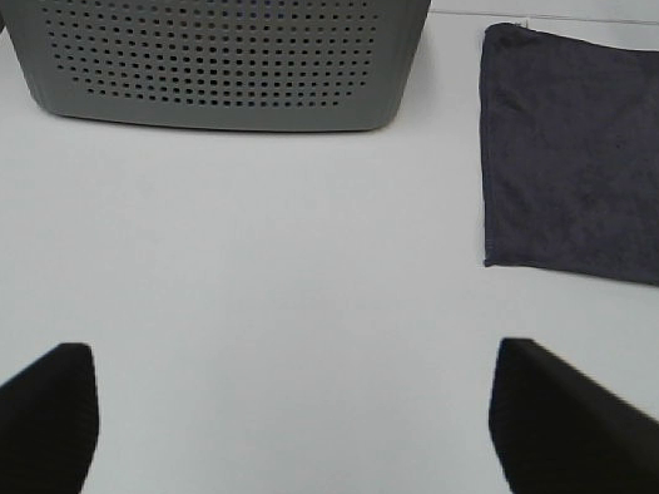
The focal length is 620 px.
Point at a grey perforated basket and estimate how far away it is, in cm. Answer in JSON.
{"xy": [168, 36], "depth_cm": 46.5}
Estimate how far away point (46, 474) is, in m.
0.098
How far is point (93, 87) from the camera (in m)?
0.508
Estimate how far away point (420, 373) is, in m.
0.402
